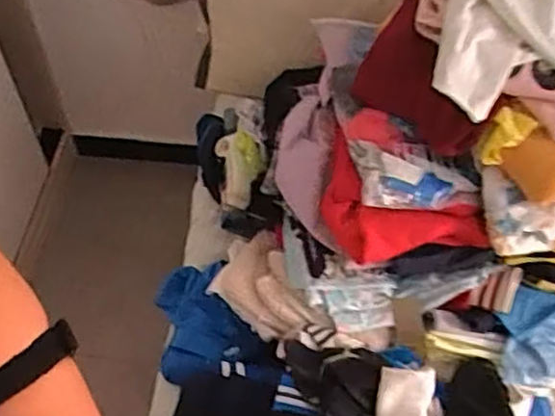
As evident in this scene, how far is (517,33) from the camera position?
82.7cm

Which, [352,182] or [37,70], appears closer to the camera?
[352,182]

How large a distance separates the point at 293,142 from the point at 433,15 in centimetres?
26.6

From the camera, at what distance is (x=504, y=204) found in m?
0.855

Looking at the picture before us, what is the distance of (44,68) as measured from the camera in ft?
5.188

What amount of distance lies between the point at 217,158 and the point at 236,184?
80mm

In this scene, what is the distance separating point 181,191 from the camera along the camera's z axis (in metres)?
1.915

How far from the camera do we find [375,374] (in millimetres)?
825

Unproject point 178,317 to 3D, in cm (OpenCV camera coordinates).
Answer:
(-15.5, 17.3, 103.7)

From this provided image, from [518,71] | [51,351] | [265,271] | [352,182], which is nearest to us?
[51,351]

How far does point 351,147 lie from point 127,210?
3.853 ft

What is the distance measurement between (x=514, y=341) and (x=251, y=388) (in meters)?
0.349

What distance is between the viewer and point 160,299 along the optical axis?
3.518ft

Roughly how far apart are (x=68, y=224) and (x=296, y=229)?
1227mm

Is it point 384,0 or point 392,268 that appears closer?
point 392,268

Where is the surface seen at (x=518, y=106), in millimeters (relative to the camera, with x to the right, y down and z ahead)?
(286, -118, 819)

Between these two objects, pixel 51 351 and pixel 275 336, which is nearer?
pixel 51 351

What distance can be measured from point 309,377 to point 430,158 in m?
0.320

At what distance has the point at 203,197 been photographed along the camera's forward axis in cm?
122.7

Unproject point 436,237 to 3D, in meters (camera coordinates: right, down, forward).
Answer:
(0.205, 0.040, 0.868)

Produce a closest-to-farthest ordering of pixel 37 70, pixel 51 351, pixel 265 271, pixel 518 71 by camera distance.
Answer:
pixel 51 351 → pixel 518 71 → pixel 265 271 → pixel 37 70

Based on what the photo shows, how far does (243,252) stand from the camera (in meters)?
1.040

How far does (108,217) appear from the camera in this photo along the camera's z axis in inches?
77.75
